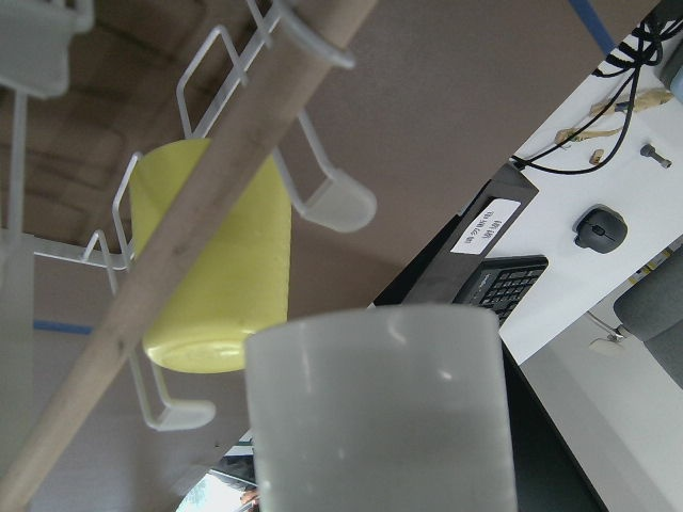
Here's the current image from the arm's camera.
Between the pale cylinder at <372, 405> and pixel <349, 80>, which is further from where the shot was taken?
[A] pixel <349, 80> [B] the pale cylinder at <372, 405>
Answer:
A
Between pixel <578, 74> and pixel <212, 89>, which is further from where the shot was taken?
[A] pixel <212, 89> [B] pixel <578, 74>
Answer:
B
Between pixel <431, 168> and pixel <158, 443>, which is further from where the shot was taken?
[A] pixel <431, 168> [B] pixel <158, 443>
Answer:
B
Between pixel <448, 243> and pixel <174, 357>, which is further from where the shot was taken?
[A] pixel <174, 357> [B] pixel <448, 243>
Answer:
B
